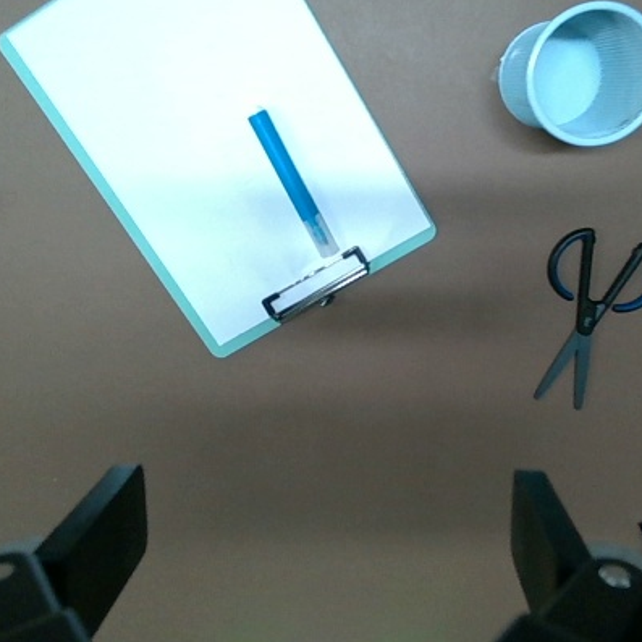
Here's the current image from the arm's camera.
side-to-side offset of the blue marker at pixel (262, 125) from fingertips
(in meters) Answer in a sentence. In the left-right direction, the blue marker at pixel (262, 125) is displaced from the claw by 0.074 metres left.
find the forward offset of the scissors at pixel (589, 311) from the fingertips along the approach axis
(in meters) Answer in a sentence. Ignoring sideways offset, the scissors at pixel (589, 311) are ahead of the fingertips along the tool axis by 0.372 metres.
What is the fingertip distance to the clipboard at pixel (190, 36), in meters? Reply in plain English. Distance from the fingertips to the clipboard at pixel (190, 36): 0.415 metres.
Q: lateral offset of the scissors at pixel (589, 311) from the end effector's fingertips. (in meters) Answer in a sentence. The left-right offset of the scissors at pixel (589, 311) with respect to the end effector is 0.198 metres right.
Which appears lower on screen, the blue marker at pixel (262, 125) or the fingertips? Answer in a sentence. The fingertips are lower in the image.
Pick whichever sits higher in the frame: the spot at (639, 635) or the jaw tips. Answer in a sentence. The jaw tips are higher in the frame.
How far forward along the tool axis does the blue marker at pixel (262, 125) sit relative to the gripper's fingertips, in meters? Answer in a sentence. Ignoring sideways offset, the blue marker at pixel (262, 125) is ahead of the fingertips along the tool axis by 0.339 metres.
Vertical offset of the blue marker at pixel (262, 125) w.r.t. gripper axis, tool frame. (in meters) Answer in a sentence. Measured in the wrist cam image, the blue marker at pixel (262, 125)'s vertical distance from the end effector's aim line is 0.125 metres up.
